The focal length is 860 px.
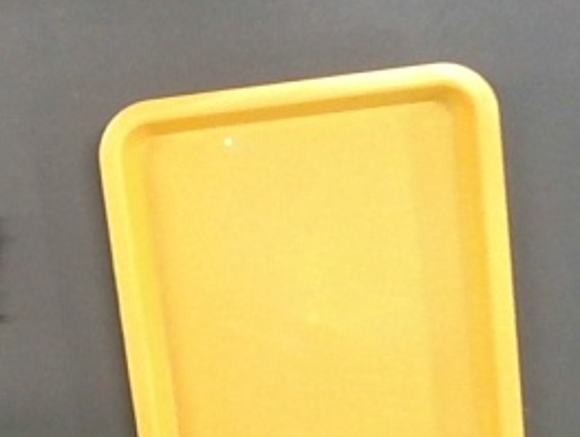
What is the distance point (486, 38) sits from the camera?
0.605 metres

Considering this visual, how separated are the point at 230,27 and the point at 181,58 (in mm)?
39

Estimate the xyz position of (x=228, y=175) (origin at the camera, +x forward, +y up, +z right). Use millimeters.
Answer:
(600, 30, -45)

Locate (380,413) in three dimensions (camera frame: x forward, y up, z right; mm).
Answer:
(624, -141, 63)

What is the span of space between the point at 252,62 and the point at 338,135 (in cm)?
7.8

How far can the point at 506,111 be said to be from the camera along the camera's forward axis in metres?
0.610

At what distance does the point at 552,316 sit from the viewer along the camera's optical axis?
627 mm

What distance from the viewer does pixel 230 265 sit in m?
0.607

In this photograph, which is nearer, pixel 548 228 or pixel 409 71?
pixel 409 71

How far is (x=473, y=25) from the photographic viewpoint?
603 millimetres

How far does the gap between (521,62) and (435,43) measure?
0.195ft

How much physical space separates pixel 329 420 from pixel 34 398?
218 millimetres

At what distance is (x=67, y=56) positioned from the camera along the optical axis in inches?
23.18

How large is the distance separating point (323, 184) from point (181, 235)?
4.13 inches

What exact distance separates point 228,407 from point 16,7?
0.323m

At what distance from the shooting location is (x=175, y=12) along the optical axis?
1.936 feet

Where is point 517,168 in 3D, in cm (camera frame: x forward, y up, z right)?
(61.5, 3.4, 15.3)

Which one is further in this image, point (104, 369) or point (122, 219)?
point (104, 369)

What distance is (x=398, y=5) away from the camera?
59.9 cm

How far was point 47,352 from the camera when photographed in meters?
0.609
